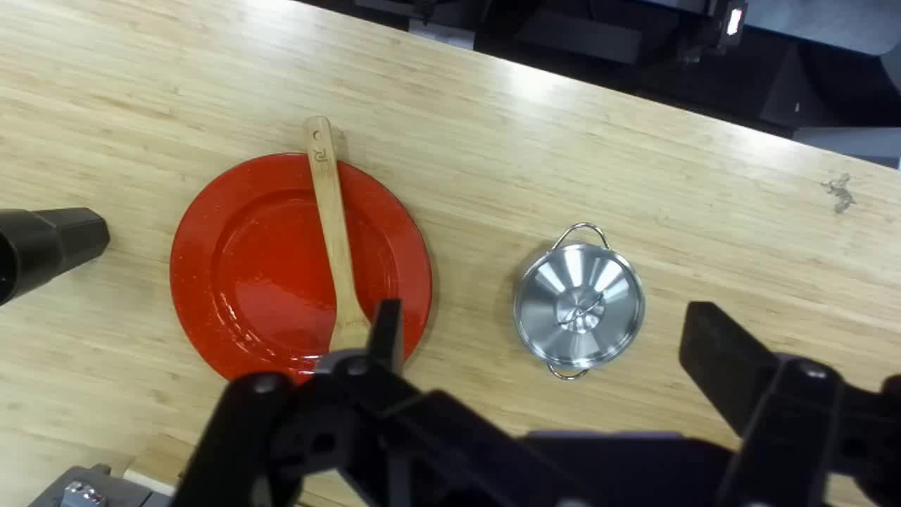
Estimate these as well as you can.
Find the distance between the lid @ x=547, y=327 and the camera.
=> Around 48.4 centimetres.
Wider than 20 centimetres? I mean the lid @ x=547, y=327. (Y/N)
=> N
